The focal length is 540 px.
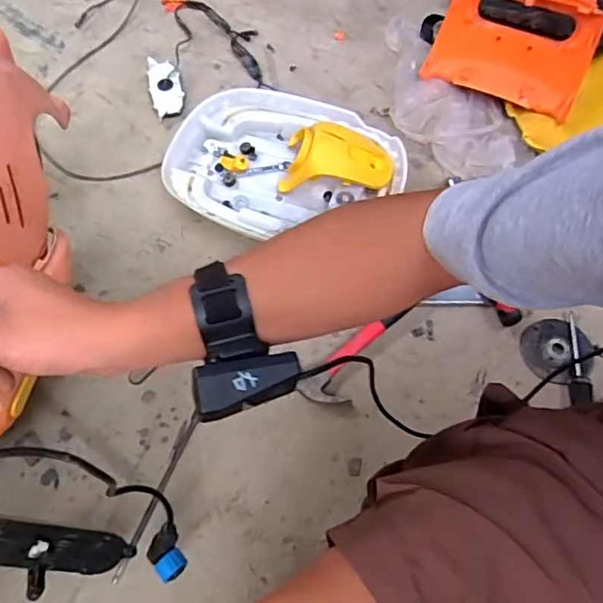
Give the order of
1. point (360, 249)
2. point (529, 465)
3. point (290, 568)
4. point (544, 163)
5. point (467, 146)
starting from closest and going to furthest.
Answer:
point (544, 163)
point (360, 249)
point (529, 465)
point (290, 568)
point (467, 146)

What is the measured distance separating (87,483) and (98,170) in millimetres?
496

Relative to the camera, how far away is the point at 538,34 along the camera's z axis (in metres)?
0.881

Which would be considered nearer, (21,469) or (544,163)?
(544,163)

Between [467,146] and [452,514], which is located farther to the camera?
[467,146]

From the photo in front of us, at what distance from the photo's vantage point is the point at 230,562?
2.037 ft

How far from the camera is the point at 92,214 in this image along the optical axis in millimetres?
838

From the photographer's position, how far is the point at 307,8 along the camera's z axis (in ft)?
3.527

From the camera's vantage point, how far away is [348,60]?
0.997 m

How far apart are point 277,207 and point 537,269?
22.56 inches

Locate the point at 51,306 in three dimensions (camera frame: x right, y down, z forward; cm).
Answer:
(-15.3, 0.3, 32.5)

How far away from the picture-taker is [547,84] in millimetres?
897

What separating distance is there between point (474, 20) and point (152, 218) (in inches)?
23.98

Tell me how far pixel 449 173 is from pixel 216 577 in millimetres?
660

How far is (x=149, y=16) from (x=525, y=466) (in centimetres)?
105.9

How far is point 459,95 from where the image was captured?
3.068 ft

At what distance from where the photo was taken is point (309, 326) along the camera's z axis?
36.3 cm

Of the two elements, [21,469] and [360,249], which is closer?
[360,249]

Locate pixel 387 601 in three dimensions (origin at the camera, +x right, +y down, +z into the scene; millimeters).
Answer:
(50, 178, 328)

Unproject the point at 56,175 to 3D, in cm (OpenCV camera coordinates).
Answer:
(-40.1, -20.6, 86.9)

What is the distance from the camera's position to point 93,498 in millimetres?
639

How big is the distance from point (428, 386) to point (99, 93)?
0.758m

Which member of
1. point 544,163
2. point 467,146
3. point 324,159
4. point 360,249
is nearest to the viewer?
point 544,163
